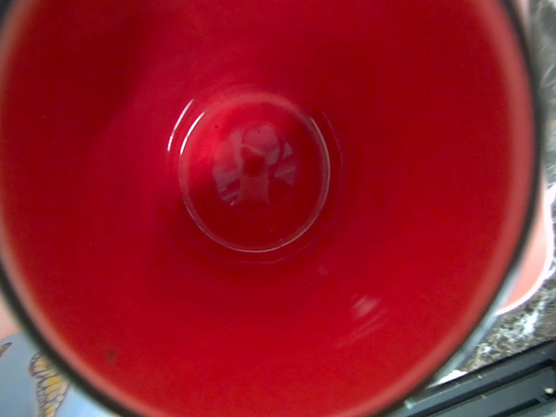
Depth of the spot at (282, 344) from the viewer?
about 6.1 cm
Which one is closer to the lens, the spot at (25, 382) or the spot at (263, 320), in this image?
the spot at (263, 320)
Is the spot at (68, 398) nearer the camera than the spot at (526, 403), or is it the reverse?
the spot at (68, 398)
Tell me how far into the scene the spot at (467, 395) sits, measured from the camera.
about 19.7 cm
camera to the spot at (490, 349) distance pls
about 19.2 cm
